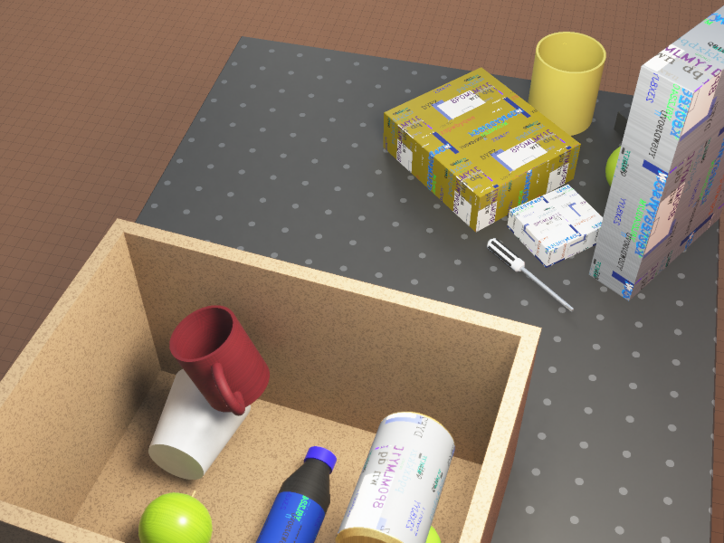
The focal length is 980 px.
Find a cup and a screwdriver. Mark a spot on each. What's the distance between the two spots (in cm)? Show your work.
Cup: at (191, 431), depth ≈ 93.0 cm
Screwdriver: at (519, 266), depth ≈ 114.8 cm
Gap across the image ≈ 38.0 cm
Depth gap = 114.8 − 93.0 = 21.8 cm
Straight-line distance = √(gap across the image² + depth gap²) = √(38.0² + 21.8²) = 43.8 cm
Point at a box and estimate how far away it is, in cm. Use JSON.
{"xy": [666, 162], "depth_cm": 97.2}
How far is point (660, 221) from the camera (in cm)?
104.5
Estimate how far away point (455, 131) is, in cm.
123.3
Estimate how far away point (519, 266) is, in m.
1.15
